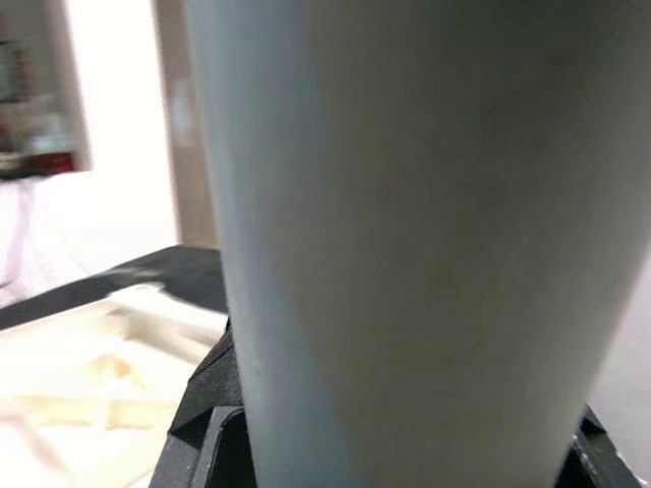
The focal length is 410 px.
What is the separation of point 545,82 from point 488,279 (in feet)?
0.065

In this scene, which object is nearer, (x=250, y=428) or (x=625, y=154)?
(x=625, y=154)

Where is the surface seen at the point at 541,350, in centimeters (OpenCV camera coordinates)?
(2.6, 1.3, 4.9)

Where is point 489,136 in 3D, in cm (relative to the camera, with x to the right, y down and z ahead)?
(1.5, -1.0, 3.8)

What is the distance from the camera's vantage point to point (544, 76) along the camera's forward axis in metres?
0.037

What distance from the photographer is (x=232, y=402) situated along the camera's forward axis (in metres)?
0.065

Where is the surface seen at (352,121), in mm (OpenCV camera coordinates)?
(3, -11, 40)

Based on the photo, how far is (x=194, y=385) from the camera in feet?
0.229

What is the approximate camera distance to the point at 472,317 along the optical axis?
0.046 meters

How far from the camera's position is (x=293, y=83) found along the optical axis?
0.132 ft

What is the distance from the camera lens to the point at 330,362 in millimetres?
51

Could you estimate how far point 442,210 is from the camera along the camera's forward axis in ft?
0.135

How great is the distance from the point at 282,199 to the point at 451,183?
0.018 meters

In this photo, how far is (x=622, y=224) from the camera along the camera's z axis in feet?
0.144

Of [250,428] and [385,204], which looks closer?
[385,204]

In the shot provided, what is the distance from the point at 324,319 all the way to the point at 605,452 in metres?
0.051

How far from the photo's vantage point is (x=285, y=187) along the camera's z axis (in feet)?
0.146

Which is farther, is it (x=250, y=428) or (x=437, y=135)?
(x=250, y=428)
